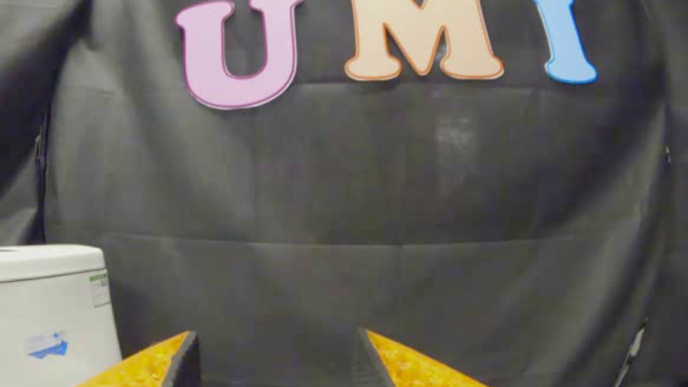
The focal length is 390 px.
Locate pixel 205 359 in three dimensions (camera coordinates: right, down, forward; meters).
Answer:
(-0.303, 0.443, 0.774)

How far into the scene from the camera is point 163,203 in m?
0.804

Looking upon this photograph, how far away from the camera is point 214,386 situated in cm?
76.6

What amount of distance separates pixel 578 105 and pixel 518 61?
0.187 m

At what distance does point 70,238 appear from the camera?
2.501 ft

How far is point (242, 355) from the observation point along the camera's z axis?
77.9 centimetres

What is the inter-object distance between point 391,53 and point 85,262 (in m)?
0.769

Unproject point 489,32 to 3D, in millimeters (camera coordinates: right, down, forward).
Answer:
(343, -409, 764)

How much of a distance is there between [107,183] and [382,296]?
702 mm

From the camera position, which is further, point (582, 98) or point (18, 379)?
point (582, 98)

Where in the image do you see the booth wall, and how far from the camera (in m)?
(344,222), 0.803 m

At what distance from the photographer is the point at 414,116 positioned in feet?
2.574

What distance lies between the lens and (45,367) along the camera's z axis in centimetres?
41.9

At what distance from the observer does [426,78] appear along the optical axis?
77.6 centimetres

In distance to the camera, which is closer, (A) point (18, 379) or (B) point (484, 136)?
(A) point (18, 379)

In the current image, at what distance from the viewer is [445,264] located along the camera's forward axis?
79.6 centimetres

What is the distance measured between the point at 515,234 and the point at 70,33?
1.250 meters
